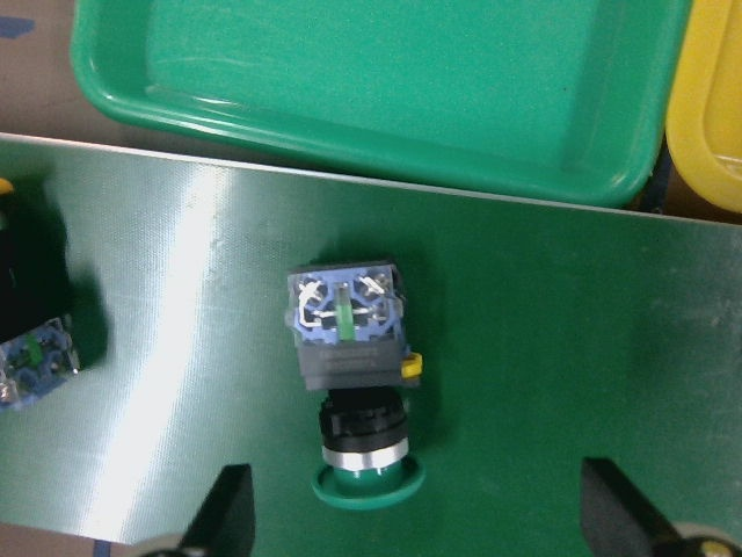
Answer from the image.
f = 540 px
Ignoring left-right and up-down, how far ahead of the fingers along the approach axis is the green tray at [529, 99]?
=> 99 mm
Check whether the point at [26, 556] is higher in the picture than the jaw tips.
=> no
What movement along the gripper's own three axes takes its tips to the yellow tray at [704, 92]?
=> 119 mm right; 125 mm up; 66 mm forward
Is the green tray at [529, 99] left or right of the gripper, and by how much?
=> 58 mm right
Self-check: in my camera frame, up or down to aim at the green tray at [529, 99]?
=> up
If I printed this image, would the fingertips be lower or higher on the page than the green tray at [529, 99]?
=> lower
